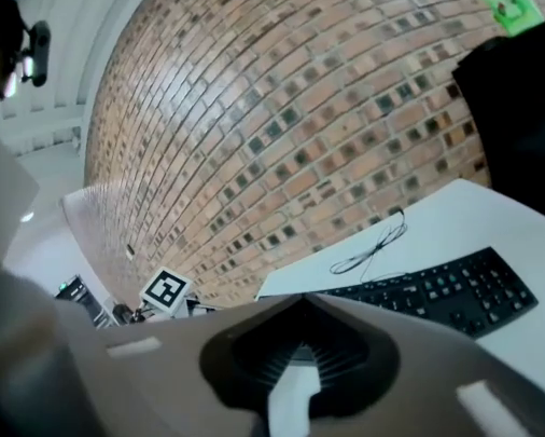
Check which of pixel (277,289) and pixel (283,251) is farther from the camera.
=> pixel (283,251)
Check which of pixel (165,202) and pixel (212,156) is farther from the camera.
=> pixel (165,202)
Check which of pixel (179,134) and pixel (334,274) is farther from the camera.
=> pixel (179,134)
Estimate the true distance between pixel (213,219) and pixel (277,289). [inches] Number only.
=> 15
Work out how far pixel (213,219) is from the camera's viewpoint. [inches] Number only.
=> 27
